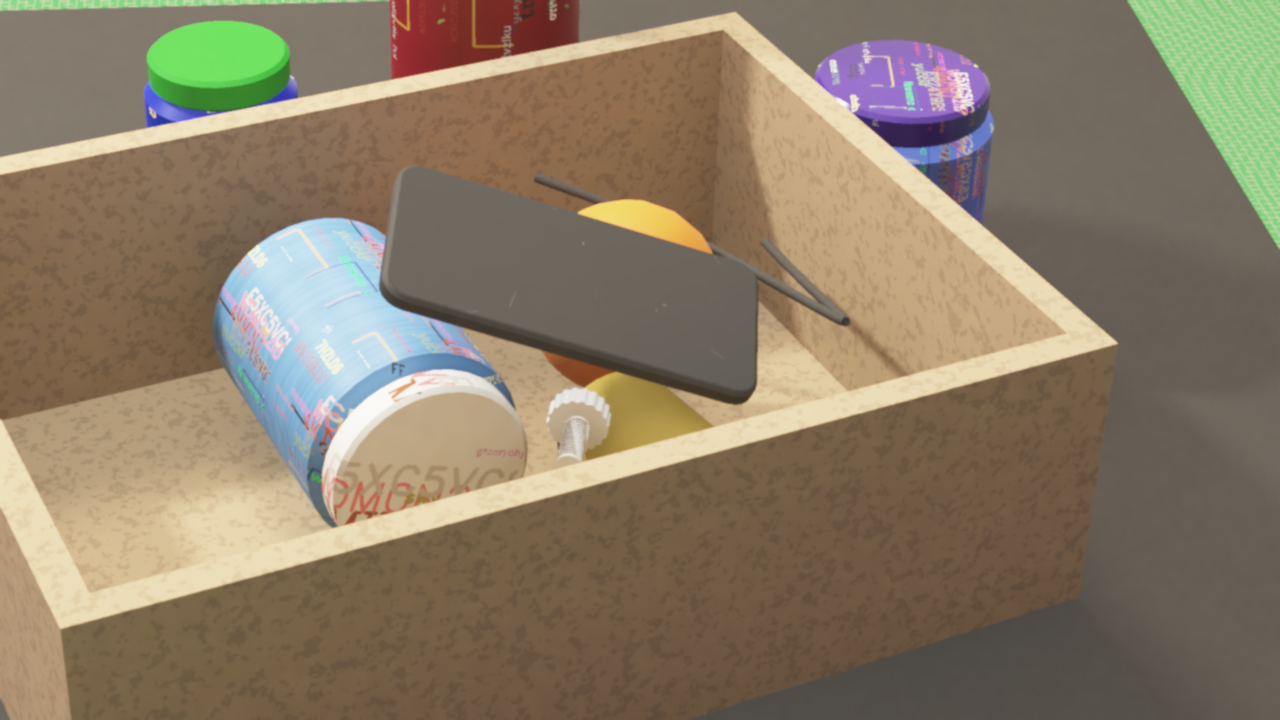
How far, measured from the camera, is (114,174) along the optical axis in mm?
1084

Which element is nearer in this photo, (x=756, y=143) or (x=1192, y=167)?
(x=756, y=143)

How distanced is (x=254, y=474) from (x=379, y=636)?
0.729ft

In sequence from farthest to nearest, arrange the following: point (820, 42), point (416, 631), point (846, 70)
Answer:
point (820, 42)
point (846, 70)
point (416, 631)

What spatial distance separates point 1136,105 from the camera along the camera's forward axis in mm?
1394

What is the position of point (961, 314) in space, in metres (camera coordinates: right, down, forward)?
(0.128, -0.018, 1.053)

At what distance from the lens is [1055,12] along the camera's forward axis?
148.5 centimetres

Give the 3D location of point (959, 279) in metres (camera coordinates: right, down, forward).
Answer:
(0.126, -0.032, 1.048)

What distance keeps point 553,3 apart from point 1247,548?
0.392 m

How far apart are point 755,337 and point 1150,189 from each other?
1.185 ft

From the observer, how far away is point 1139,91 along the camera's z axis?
1408 millimetres

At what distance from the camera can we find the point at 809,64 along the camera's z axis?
1423 mm

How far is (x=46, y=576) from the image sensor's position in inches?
33.36

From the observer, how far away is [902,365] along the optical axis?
110.7 cm

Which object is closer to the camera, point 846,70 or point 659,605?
point 659,605

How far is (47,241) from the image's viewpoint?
3.562ft

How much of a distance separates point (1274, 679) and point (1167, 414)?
0.177 meters
